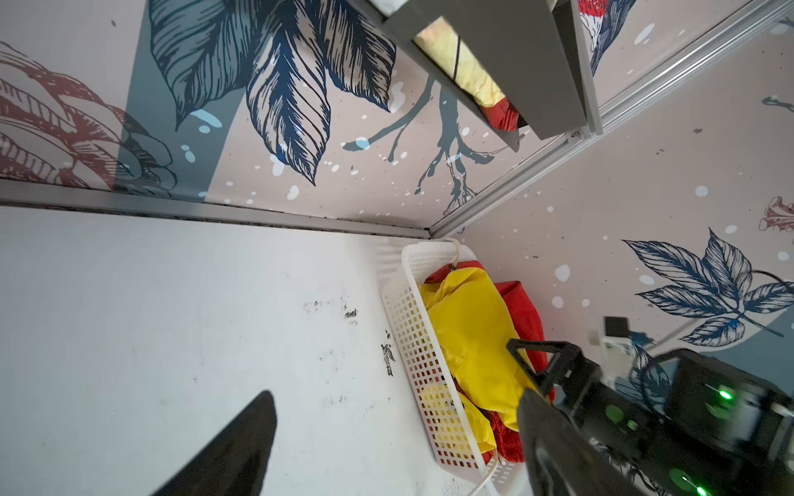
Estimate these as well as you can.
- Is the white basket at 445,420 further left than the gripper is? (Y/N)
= N.
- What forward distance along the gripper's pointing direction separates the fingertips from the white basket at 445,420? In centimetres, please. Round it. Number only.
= 19
